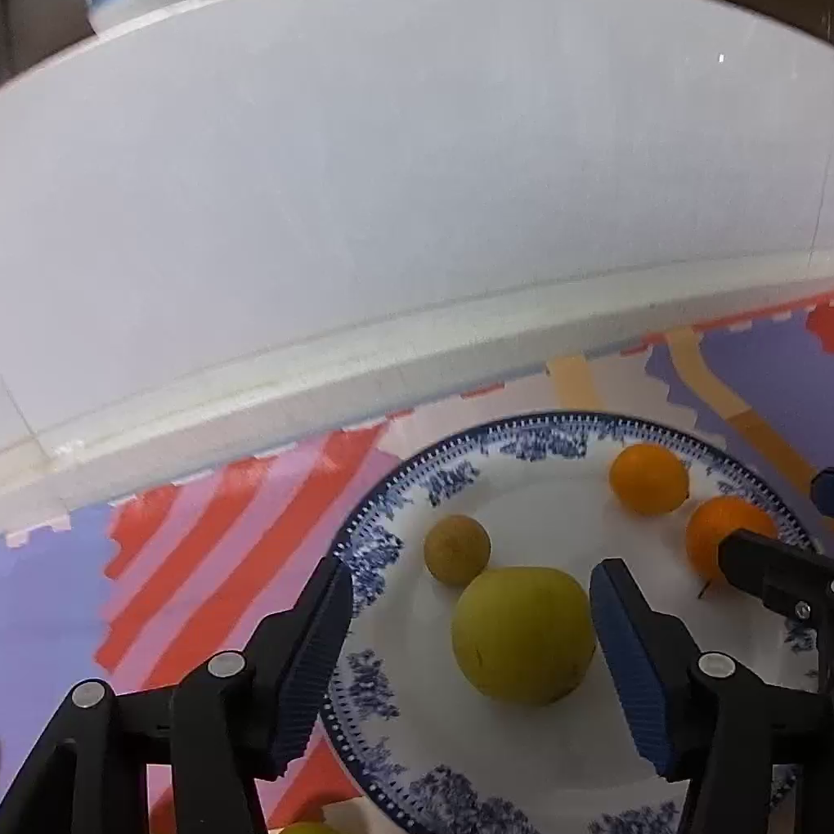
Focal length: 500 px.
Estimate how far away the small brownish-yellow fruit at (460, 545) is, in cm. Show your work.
Real size ≈ 2.8 cm
Opposite edges: (432, 574), (481, 525)
Apparent size = √((481 − 432)² + (574 − 525)²) = 69 px
Depth = focal length × real size / apparent size = 500 × 2.8 / 69 = 20.3 cm
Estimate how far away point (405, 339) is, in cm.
26.7
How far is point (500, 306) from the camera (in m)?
0.278
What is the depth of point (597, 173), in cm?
24.4
